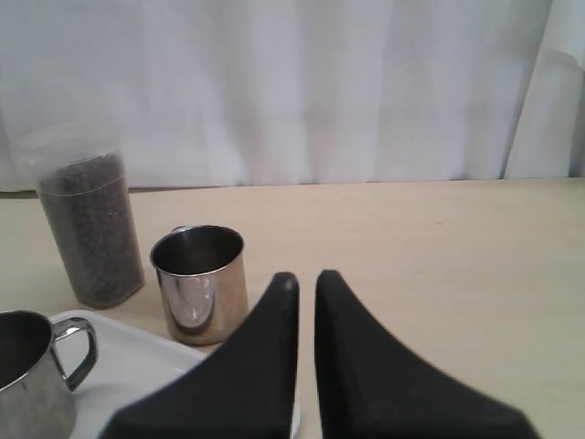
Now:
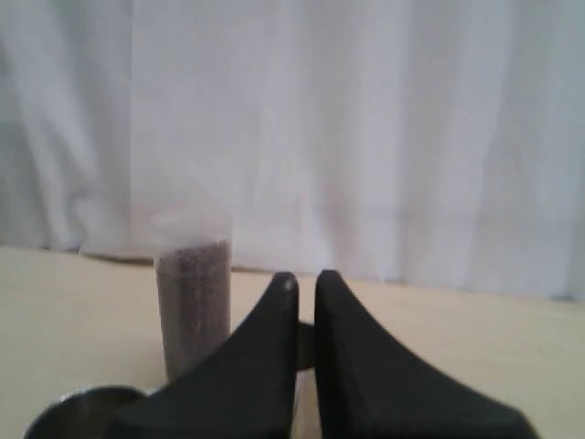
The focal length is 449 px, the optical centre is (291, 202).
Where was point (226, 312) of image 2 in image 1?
[129, 227]
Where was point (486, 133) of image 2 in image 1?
[382, 19]
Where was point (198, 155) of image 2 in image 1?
[78, 66]
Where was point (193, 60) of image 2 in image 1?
out of view
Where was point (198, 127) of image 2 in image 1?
[71, 34]
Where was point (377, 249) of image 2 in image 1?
[286, 152]
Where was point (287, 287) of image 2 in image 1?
on the gripper
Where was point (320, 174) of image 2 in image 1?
[219, 78]
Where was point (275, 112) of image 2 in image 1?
[159, 10]
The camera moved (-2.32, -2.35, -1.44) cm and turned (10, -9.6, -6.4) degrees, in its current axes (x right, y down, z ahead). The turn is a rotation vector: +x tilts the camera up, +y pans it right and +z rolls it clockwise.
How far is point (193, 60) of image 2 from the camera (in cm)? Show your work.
In image 1: out of view, so can't triangulate
Depth by eye ≈ 67.9 cm
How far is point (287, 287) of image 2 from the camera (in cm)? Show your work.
In image 1: it moves with the camera, so can't triangulate
Depth by eye ≈ 10.4 cm
